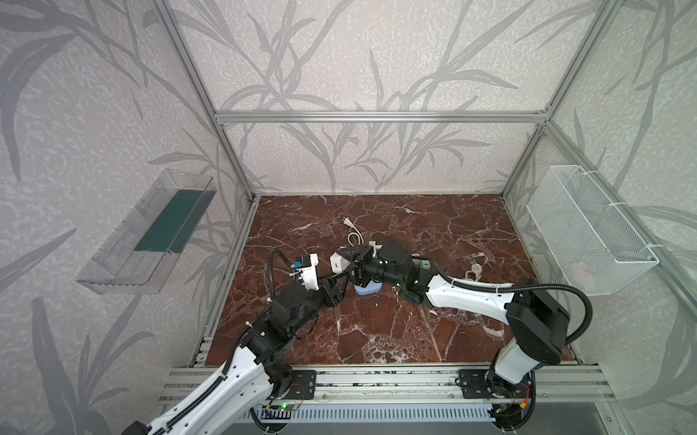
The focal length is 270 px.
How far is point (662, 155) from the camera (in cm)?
62.0
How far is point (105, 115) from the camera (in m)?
0.588
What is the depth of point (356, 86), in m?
0.907
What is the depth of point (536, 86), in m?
0.911
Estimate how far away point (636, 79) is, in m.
0.680
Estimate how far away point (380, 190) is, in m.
1.270
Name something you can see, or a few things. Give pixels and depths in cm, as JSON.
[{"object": "aluminium base rail", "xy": [341, 384], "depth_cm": 76.7}, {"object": "white wire mesh basket", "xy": [606, 259], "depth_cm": 61.5}, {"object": "aluminium frame", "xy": [435, 384], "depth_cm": 76.8}]
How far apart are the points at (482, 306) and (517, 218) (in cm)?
84.3
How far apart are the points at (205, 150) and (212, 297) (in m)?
0.532
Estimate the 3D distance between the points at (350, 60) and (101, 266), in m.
0.840
